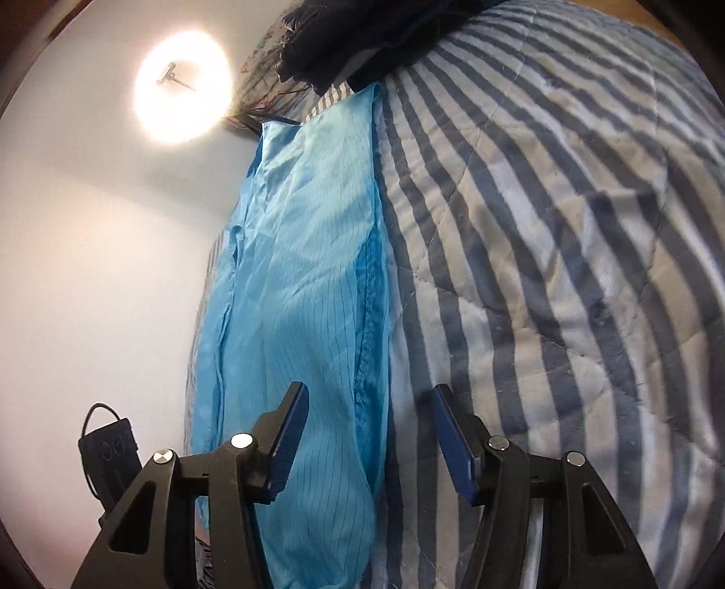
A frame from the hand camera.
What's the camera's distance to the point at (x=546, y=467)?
0.062 m
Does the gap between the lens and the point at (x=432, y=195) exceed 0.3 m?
No
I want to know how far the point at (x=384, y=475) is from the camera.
0.122 m
